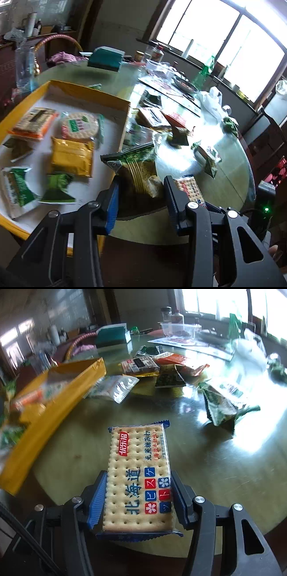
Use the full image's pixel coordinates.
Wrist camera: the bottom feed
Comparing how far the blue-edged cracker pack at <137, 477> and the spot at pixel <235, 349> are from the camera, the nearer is the blue-edged cracker pack at <137, 477>.
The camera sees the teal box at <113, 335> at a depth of 45 cm.
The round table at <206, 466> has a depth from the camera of 16 cm.
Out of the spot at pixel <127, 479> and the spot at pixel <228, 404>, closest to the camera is the spot at pixel <127, 479>.
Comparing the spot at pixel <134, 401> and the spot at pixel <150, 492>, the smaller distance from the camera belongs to the spot at pixel <150, 492>.
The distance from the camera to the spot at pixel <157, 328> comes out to 70 cm.
